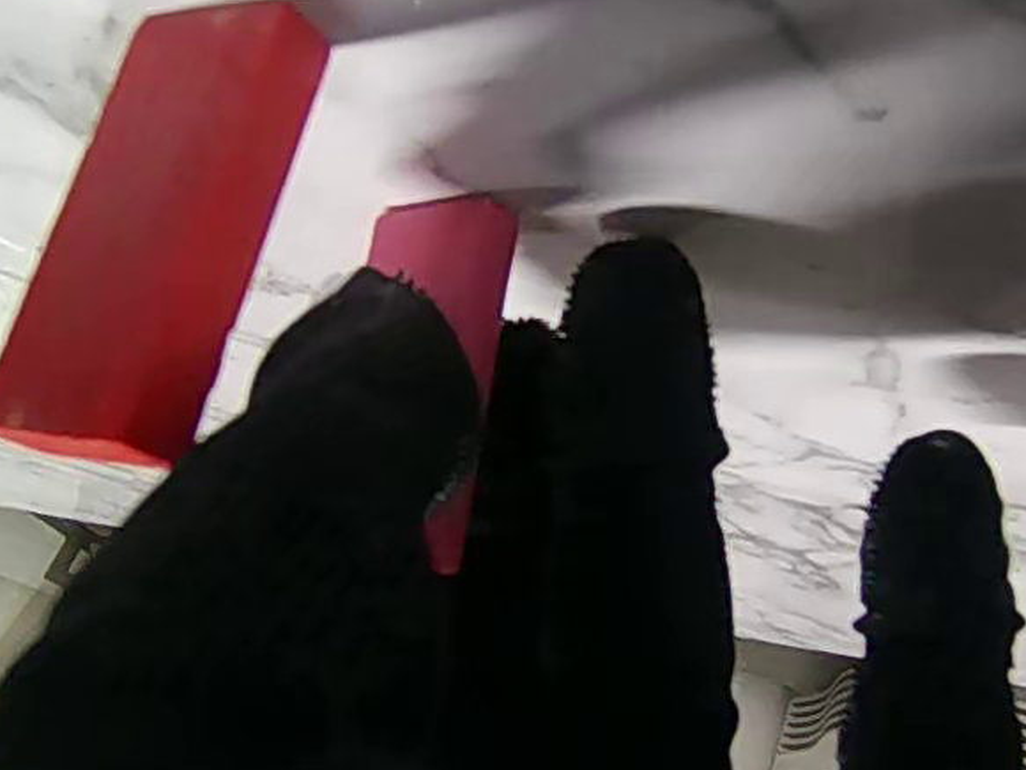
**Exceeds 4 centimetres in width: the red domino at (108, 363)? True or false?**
False.

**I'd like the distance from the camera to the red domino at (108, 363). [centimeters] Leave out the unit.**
7.7

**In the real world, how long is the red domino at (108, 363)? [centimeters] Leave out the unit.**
4.3

